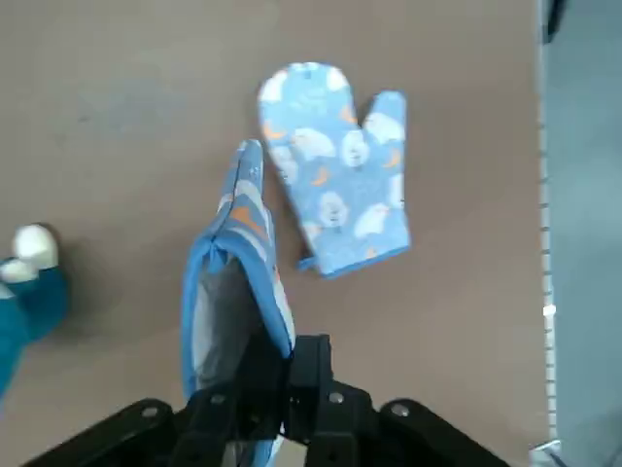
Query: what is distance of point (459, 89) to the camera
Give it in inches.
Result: I'd say 18.5 inches.
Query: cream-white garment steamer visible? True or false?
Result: False.
